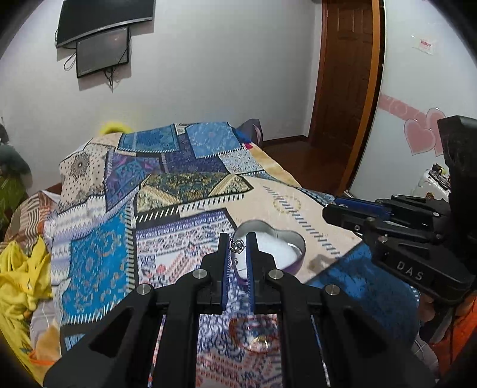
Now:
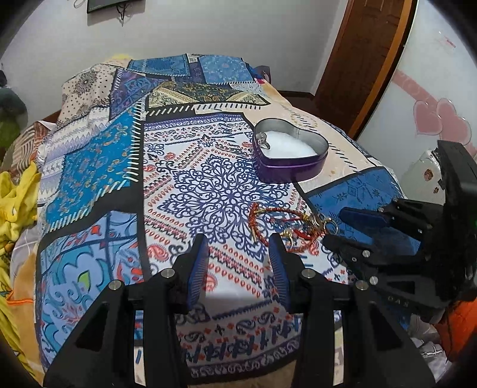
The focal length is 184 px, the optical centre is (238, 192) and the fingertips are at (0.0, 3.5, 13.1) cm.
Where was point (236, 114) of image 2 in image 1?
[219, 210]
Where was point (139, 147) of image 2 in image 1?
[133, 259]
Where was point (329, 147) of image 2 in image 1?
[311, 238]
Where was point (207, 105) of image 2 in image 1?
[190, 205]
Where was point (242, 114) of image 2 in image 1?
[225, 209]
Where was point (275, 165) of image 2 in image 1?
[250, 281]
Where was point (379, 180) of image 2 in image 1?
[364, 257]
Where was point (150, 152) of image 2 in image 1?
[143, 267]
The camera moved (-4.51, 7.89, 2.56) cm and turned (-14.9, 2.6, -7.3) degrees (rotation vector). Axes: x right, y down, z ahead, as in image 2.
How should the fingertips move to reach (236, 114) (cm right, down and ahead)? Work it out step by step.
Match in image 1: (219, 210)
Lens distortion: too large to triangulate
Depth ≈ 30.3 cm
Right of the camera ≈ -0.4 cm
Down from the camera ≈ -13.7 cm
Offset = (right, down, depth) - fingertips = (-0.4, -13.7, 30.3) - (0.0, 3.5, 13.1) = (-0.4, -17.2, 17.2) cm
Between the fingers? no
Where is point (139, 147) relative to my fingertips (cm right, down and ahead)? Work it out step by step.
Match in image 1: (133, 259)
Lens distortion: too large to triangulate
Depth ≈ 21.1 cm
Right of the camera ≈ -13.1 cm
Down from the camera ≈ -5.9 cm
Offset = (right, down, depth) - fingertips = (-13.1, -5.9, 21.1) - (0.0, 3.5, 13.1) = (-13.1, -9.4, 8.0) cm
Between the fingers? no
